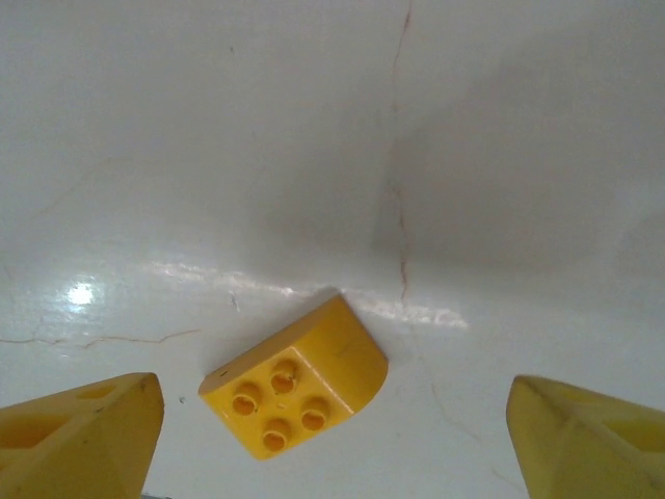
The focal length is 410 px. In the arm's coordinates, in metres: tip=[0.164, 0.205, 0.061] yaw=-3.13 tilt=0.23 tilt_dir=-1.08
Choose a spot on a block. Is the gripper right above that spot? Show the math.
Block: pixel (296, 387)
Spot straight below the gripper: (349, 319)
Error right in the image ≈ -0.015 m
Error up in the image ≈ -0.016 m
Image right, in the arm's axes = (cos(yaw), sin(yaw)) = (cos(-3.13), sin(-3.13)) = (-1.000, -0.012)
Image up, in the arm's axes = (-sin(yaw), cos(yaw)) = (0.012, -1.000)
Move = error right × image right + error up × image up = -0.015 × (-1.000, -0.012) + (-0.016) × (0.012, -1.000) = (0.015, 0.016) m
Target = tip + move = (0.164, 0.205) + (0.015, 0.016) = (0.179, 0.221) m
Distance to move = √(0.015² + 0.016²) = 0.022 m
Lined up (within 0.02 m)? 0.022 ≥ 0.02, so no
